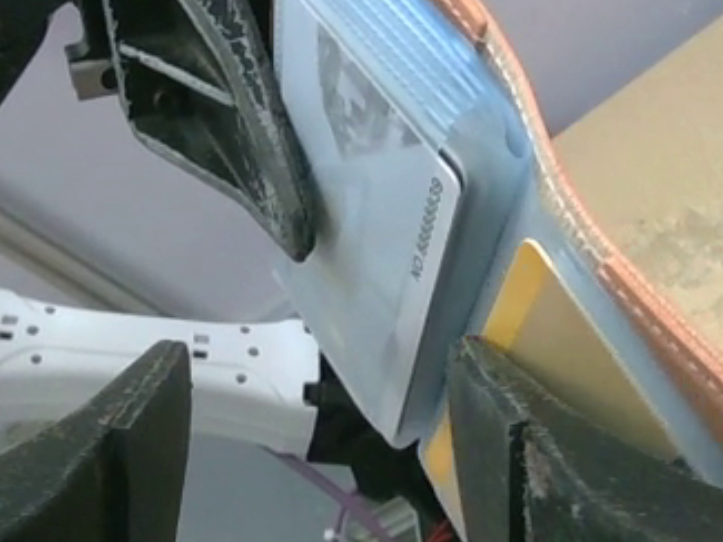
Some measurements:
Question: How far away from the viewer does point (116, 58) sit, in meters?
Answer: Somewhere near 0.211 meters.

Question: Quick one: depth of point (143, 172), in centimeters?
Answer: The depth is 74.9 centimeters.

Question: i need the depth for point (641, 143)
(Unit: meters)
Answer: 0.638 meters, roughly.

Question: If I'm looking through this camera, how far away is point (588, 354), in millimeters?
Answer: Around 116 millimeters.

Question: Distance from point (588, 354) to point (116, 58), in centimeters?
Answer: Straight line: 14.5 centimeters.

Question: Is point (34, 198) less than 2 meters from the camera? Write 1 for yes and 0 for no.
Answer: 1

